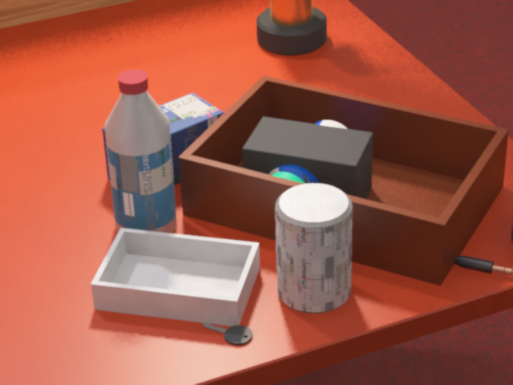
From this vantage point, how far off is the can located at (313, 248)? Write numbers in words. one hundred twenty-three centimetres
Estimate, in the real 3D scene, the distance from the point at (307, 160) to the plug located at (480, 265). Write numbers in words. twenty-one centimetres
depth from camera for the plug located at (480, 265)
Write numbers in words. one hundred thirty-two centimetres
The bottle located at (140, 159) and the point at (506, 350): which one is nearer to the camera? the bottle located at (140, 159)
